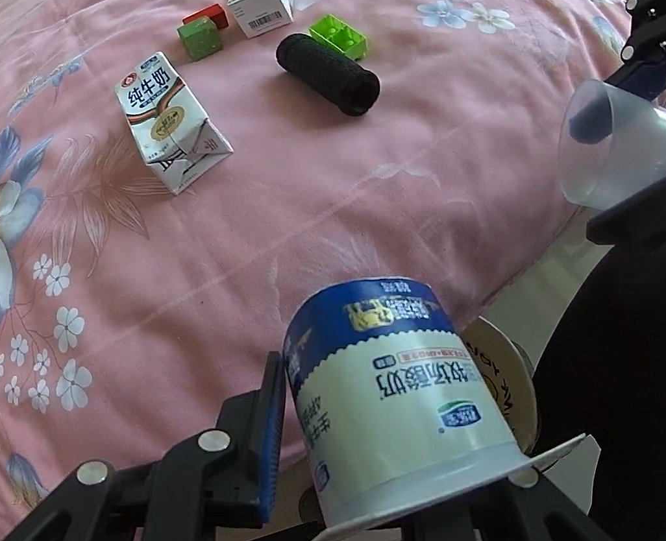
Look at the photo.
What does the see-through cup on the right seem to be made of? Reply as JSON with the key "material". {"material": "plastic"}
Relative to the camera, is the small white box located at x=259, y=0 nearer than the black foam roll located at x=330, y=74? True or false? false
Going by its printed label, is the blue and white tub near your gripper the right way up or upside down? Upside down
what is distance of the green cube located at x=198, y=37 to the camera ~28.9 centimetres
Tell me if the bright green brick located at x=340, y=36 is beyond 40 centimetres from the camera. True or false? false
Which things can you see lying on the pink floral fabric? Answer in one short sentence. I can see a milk carton, a black cylinder, a bright green brick, a darker green block, a red block and a white box with a barcode.
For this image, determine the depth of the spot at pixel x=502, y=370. ~47.5 centimetres
